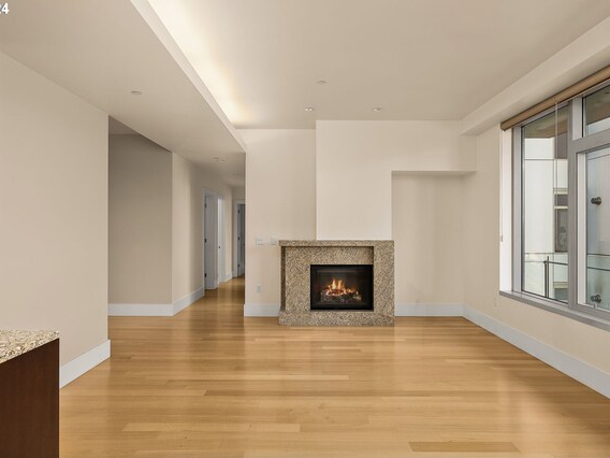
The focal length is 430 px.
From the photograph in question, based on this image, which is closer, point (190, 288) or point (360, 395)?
point (360, 395)

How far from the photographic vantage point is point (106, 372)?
3.75 metres

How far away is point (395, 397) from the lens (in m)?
3.18

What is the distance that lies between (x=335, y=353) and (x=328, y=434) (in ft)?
5.82

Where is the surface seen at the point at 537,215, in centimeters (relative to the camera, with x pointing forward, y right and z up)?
(463, 251, 15)

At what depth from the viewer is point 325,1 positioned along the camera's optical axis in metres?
2.77

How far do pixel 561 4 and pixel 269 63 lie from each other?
88.7 inches

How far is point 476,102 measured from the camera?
197 inches

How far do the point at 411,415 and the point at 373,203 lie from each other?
3383mm

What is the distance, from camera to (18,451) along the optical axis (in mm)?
1351

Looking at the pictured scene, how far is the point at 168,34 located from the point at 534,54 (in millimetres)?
2957

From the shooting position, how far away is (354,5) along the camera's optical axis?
9.27 ft

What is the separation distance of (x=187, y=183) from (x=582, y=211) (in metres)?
5.57

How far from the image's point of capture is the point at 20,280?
2962 mm

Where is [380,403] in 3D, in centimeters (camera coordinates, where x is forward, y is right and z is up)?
(306, 54, -125)

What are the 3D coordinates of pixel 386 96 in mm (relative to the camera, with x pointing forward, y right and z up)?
(4760, 902, 1476)

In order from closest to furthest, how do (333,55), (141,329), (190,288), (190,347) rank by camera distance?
1. (333,55)
2. (190,347)
3. (141,329)
4. (190,288)

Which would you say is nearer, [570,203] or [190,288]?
[570,203]

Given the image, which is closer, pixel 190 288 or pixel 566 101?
pixel 566 101

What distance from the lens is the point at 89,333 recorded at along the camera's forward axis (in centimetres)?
389

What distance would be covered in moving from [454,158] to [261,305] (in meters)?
3.44

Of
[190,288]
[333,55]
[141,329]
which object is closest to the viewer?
[333,55]

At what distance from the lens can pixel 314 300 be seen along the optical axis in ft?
19.7
